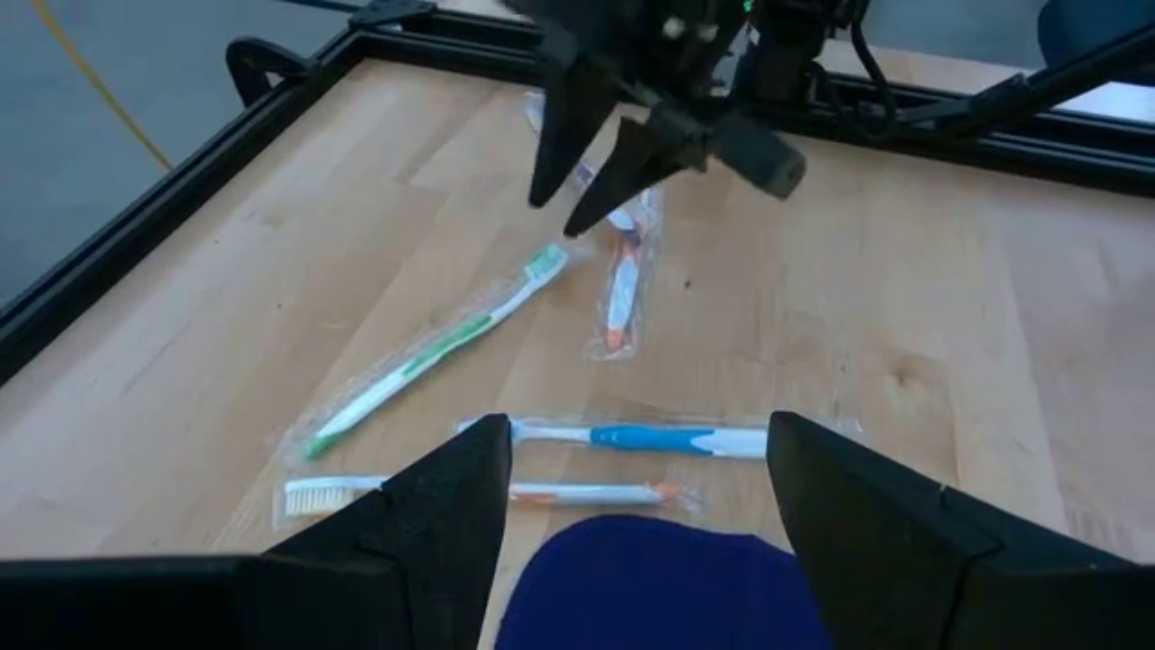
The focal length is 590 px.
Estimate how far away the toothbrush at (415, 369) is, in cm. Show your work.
Actual size ~ 18.7 cm
Edge pixels: (308, 455), (565, 251)
Size in pixels = sqrt((565 - 308)**2 + (455 - 251)**2) = 328 px
Depth = focal length * actual size / size in pixels = 590 * 18.7 / 328 = 33.6 cm
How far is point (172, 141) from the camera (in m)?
1.896
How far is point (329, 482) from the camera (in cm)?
27.3
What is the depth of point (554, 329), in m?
0.336
